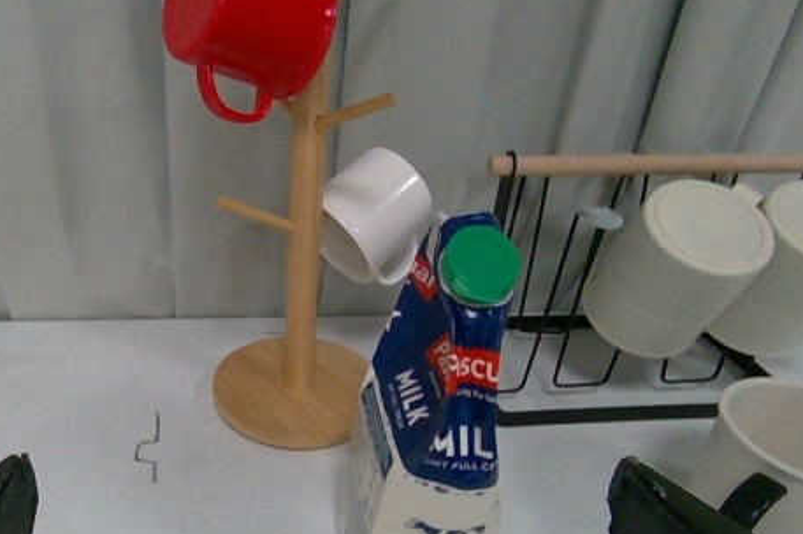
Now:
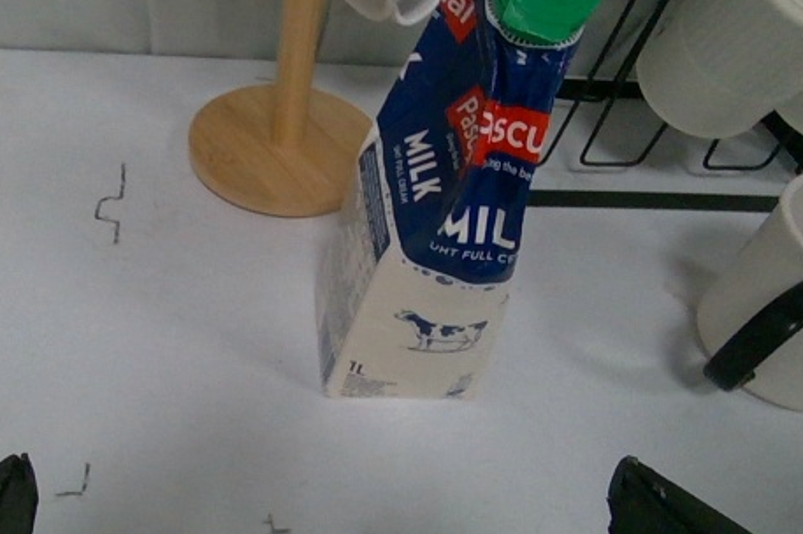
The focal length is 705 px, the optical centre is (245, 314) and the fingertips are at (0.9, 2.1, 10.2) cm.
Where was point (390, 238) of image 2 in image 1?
[393, 457]
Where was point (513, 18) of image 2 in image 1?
[460, 288]
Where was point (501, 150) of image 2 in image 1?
[469, 381]
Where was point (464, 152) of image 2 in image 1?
[443, 384]
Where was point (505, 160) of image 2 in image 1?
[473, 389]
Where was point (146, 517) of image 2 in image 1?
out of view
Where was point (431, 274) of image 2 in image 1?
[429, 485]
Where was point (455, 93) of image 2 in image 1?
[432, 339]
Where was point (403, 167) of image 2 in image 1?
[397, 400]
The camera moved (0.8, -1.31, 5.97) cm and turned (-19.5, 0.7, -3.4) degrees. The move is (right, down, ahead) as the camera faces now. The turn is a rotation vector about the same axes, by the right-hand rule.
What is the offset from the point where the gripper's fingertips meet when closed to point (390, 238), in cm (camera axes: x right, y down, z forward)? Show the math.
In image 1: (393, 457)
Lens distortion: small
Without the rotation = (393, 457) rotated by (19.5, -0.7, 3.4) degrees = (381, 223)
Disparity in y = 223 − 238 = -15 px
Pixels from centre = 223 − 314 = -91 px
Depth = (focal length × move down − pixels from centre × move ahead) / disparity = (705 × (-1.31) − (-91) × 5.97) / (-15) = (-923.55 − (-543.27)) / (-15) = -380.28 / (-15) = 25.4 cm
Right of the camera = (x − centre x) × depth / focal length = (390 − 245) × 25.4 / 705 = 5.2 cm
Down from the camera = (y − centre y) × depth / focal length = (238 − 314) × 25.4 / 705 = -2.7 cm
Offset = (right, down, depth) − fingertips = (5.2, -2.7, 25.4) − (0.9, 2.1, 10.2) = (4.3, -4.8, 15.2) cm
Between the fingers? no
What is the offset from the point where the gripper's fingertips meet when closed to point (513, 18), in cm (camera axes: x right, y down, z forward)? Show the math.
In image 1: (460, 288)
Lens distortion: small
Without the rotation = (460, 288) rotated by (19.5, -0.7, 3.4) degrees = (474, 49)
Disparity in x = 474 − 513 = -39 px
Pixels from centre = 474 − 245 = 229 px
Depth = (focal length × move right − pixels from centre × move ahead) / disparity = (705 × 0.8 − 229 × 5.97) / (-39) = (564 − 1367.13) / (-39) = -803.13 / (-39) = 20.6 cm
Right of the camera ≈ 8.0 cm
Down from the camera ≈ -8.8 cm
Offset = (right, down, depth) − fingertips = (8.0, -8.8, 20.6) − (0.9, 2.1, 10.2) = (7.1, -10.9, 10.4) cm
Between the fingers? no
